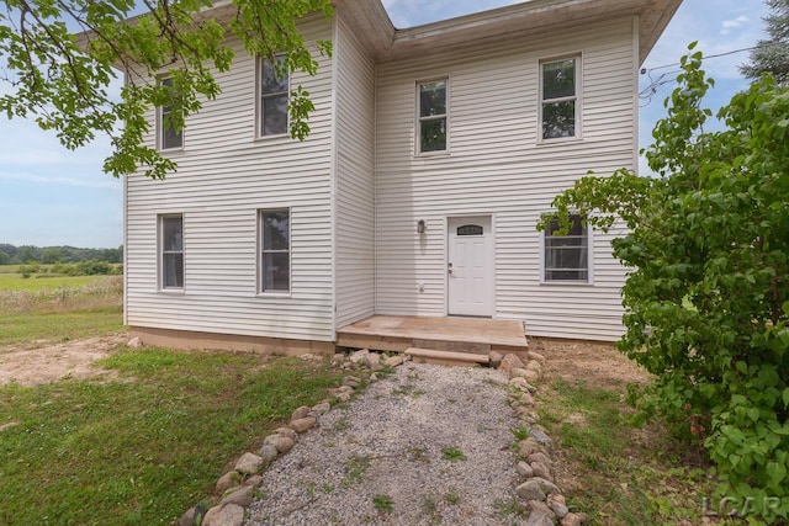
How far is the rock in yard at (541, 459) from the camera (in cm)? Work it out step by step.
Edges: (527, 457), (552, 464)
Physical span ~ 18.7 cm
Span in the image = sqrt((552 - 527)**2 + (464 - 457)**2) = 26 px
Focal length ~ 350 px
Depth = focal length * physical span / span in the image = 350 * 18.7 / 26 = 251.7 cm
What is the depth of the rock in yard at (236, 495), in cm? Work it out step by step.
Edges: (222, 497), (253, 497)
Physical span ~ 19.1 cm
Span in the image = 253 - 222 = 31 px
Depth = focal length * physical span / span in the image = 350 * 19.1 / 31 = 215.6 cm
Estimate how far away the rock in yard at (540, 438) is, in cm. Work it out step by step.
Edges: (530, 428), (551, 446)
Physical span ~ 22.2 cm
Span in the image = sqrt((551 - 530)**2 + (446 - 428)**2) = 28 px
Depth = focal length * physical span / span in the image = 350 * 22.2 / 28 = 277.5 cm
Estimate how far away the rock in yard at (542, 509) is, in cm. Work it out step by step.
Edges: (527, 502), (554, 517)
Physical span ~ 18.0 cm
Span in the image = sqrt((554 - 527)**2 + (517 - 502)**2) = 31 px
Depth = focal length * physical span / span in the image = 350 * 18.0 / 31 = 203.2 cm
